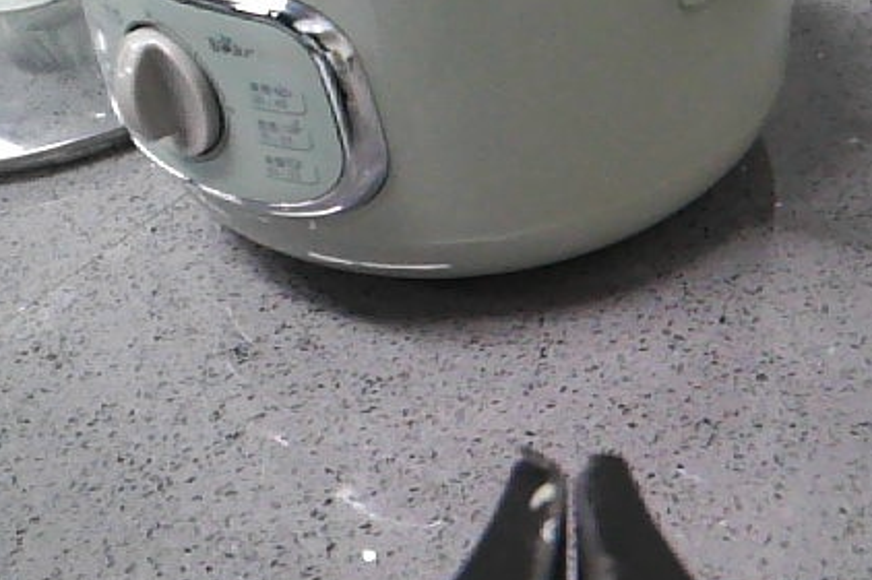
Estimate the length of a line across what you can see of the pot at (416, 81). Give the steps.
Actual span ≈ 22.2 cm
Edges: (91, 28), (786, 28)
Apparent span = 786 - 91 = 695 px
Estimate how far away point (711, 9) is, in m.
0.298
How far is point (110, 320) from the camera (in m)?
0.352
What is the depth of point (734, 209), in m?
0.370
